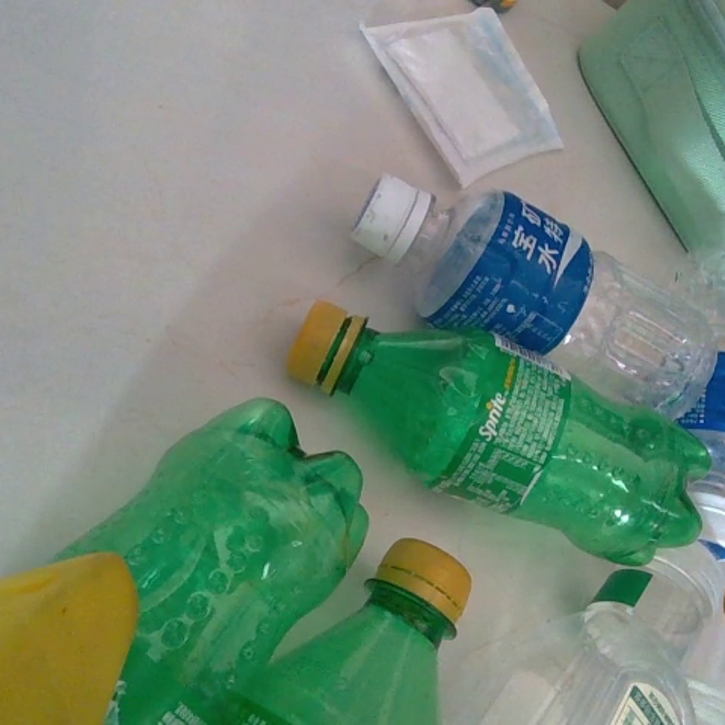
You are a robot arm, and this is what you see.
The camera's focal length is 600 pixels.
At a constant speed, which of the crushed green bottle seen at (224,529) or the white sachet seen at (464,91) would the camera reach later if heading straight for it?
the white sachet
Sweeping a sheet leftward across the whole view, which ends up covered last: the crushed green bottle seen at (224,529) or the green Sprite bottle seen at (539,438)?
the crushed green bottle
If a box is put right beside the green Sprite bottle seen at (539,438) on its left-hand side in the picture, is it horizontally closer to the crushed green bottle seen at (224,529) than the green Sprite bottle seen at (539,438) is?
yes
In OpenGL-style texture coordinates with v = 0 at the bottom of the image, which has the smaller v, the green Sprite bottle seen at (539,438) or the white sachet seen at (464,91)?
the green Sprite bottle
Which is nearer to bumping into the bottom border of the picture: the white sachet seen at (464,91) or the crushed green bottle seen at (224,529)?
the crushed green bottle
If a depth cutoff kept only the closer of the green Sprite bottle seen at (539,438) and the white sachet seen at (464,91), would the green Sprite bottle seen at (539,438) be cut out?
no
